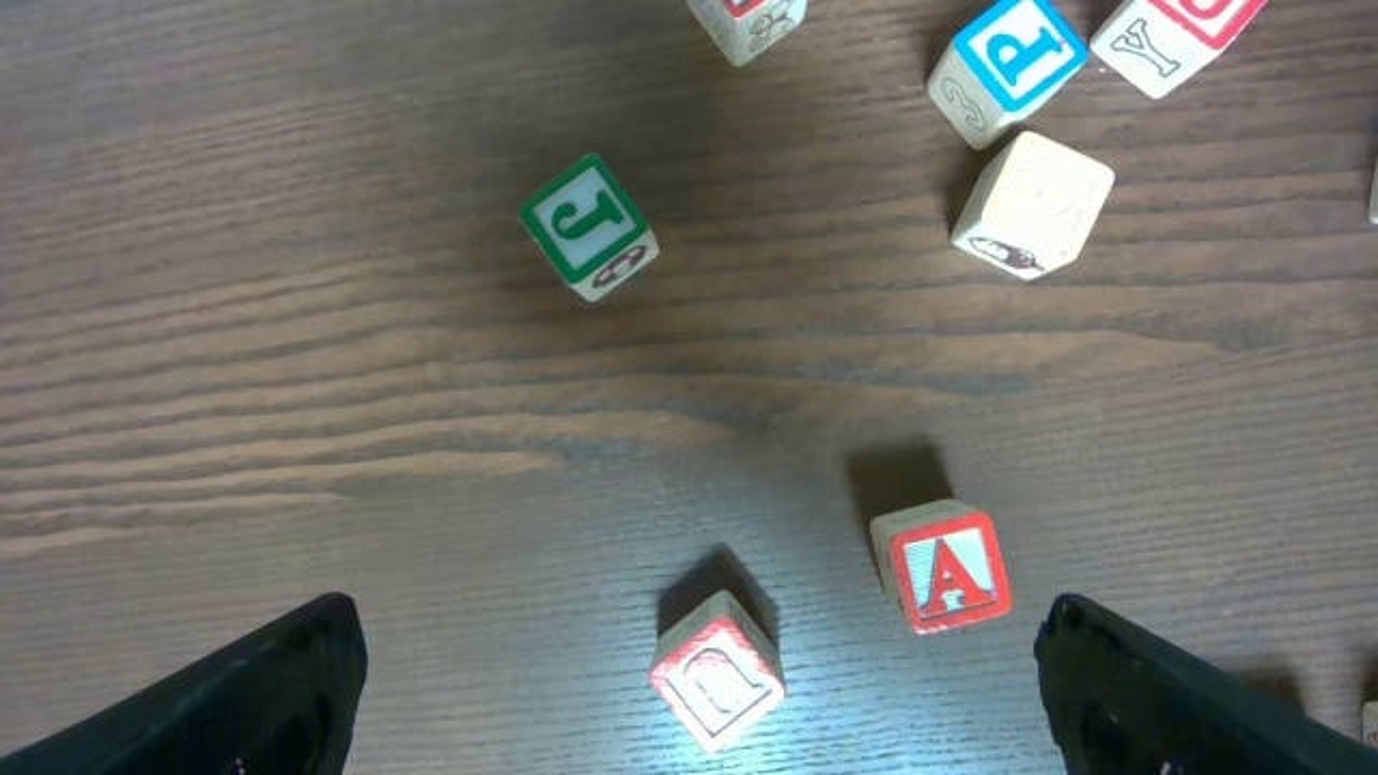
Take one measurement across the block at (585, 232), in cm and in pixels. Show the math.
True span ≈ 2.9 cm
Endpoints: (549, 259), (629, 201)
Span in pixels = √((629 − 549)² + (259 − 201)²) = 99 px
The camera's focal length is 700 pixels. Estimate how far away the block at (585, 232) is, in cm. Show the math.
Depth = focal length × true span ÷ span in pixels = 700 × 2.9 ÷ 99 = 20.5 cm
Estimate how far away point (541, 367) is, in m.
0.236
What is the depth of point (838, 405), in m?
0.231
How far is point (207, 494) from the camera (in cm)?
24.1
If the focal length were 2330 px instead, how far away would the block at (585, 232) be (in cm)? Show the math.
Depth = focal length × true span ÷ span in pixels = 2330 × 2.9 ÷ 99 = 68.3 cm
